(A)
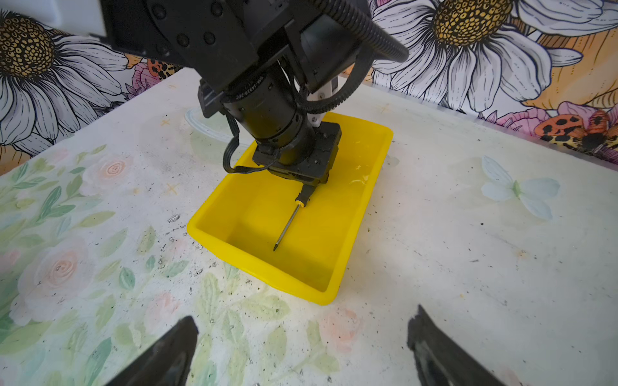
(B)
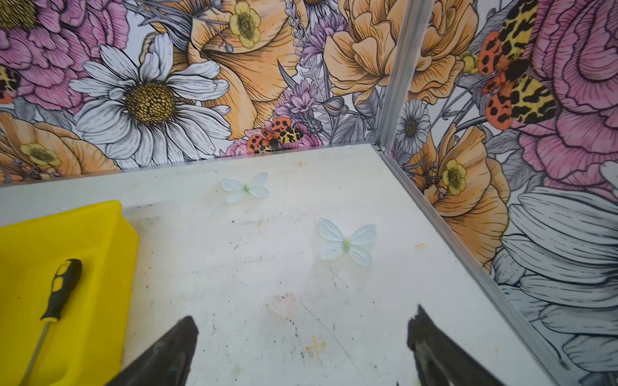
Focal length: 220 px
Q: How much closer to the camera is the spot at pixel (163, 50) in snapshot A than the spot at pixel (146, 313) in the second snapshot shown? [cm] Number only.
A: 17.9
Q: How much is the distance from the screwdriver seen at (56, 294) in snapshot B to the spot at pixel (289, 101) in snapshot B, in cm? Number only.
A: 50.6
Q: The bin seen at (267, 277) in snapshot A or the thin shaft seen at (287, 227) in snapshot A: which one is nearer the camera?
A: bin
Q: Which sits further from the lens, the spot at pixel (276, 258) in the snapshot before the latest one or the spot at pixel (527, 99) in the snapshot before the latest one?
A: spot at pixel (527, 99) in the snapshot before the latest one
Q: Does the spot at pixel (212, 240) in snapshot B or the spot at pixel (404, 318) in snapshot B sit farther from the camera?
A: spot at pixel (212, 240) in snapshot B
